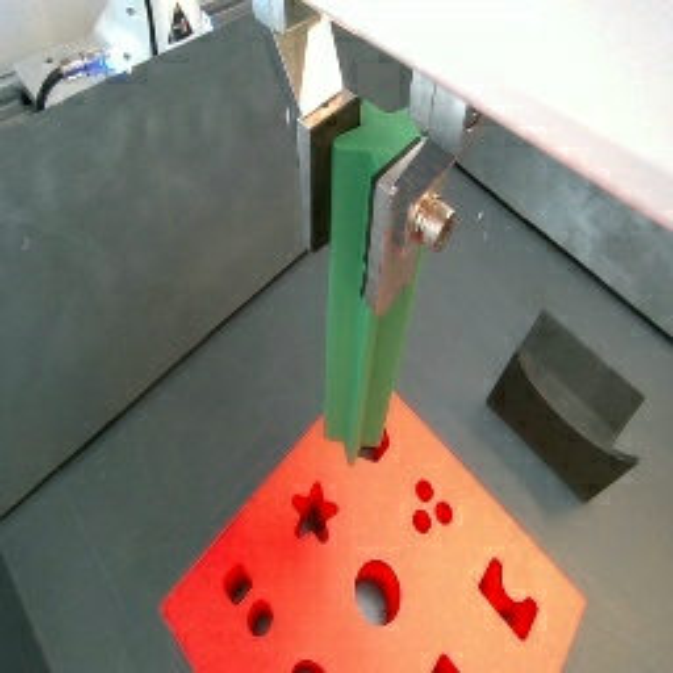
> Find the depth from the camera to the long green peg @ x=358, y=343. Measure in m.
0.174 m
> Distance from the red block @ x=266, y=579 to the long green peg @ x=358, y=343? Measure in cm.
20.0 cm
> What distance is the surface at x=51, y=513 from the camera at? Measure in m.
0.364 m
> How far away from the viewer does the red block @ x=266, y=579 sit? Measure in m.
0.309 m
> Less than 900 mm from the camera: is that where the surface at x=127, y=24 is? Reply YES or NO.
YES
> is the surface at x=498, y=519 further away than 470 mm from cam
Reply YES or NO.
NO
